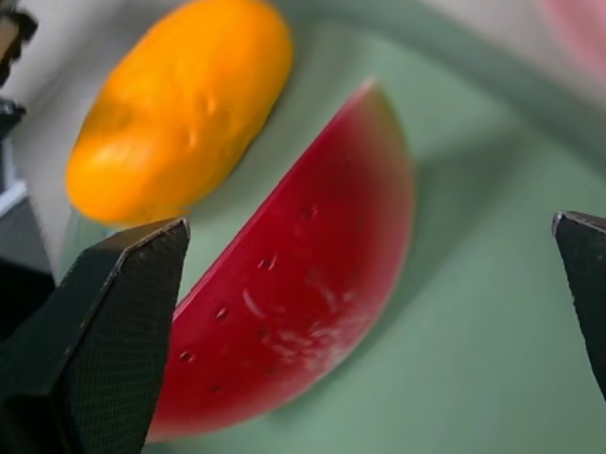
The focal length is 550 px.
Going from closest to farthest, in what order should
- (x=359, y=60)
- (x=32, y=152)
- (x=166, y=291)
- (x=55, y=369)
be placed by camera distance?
(x=55, y=369)
(x=166, y=291)
(x=359, y=60)
(x=32, y=152)

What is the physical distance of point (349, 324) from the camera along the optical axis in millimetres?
176

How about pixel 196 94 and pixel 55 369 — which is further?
pixel 196 94

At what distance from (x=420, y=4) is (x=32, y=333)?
20.2 cm

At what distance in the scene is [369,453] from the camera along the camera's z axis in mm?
178

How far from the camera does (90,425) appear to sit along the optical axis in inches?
2.52

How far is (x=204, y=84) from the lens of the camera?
0.680 feet

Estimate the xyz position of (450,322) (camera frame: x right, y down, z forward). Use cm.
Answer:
(4.8, 3.1, 17.7)

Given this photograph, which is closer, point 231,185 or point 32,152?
point 231,185

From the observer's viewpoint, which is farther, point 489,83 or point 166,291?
point 489,83

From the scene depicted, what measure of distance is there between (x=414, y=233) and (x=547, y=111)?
6.1 centimetres

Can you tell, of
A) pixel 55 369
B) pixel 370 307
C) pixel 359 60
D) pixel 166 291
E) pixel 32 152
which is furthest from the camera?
pixel 32 152

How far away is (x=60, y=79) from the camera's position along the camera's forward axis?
13.57 inches

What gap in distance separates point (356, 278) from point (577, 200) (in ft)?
0.240

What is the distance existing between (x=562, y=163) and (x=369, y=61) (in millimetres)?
89

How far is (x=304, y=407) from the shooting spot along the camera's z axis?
0.194m

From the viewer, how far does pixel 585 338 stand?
90mm

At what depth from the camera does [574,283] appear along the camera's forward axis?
0.093 meters

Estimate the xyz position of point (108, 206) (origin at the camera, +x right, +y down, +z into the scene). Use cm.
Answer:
(-7.8, -0.9, 21.9)

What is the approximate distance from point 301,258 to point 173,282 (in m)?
0.064

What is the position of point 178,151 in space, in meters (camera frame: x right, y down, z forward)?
(-0.048, -0.029, 0.209)

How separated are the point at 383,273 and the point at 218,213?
0.091m

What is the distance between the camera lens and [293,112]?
234 mm
